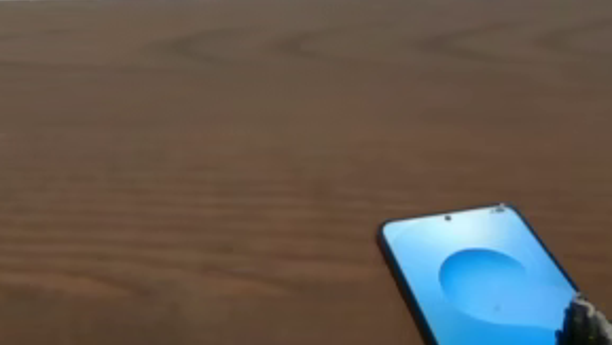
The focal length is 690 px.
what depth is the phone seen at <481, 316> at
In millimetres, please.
312mm
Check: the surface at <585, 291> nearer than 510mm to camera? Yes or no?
yes
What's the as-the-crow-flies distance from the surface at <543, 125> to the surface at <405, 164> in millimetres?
102mm
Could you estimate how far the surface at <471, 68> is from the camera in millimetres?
505mm
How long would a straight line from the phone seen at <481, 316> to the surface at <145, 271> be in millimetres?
154mm
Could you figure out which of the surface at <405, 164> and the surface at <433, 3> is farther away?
the surface at <433, 3>
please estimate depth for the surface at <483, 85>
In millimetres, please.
486mm
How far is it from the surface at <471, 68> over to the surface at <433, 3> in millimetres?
118mm
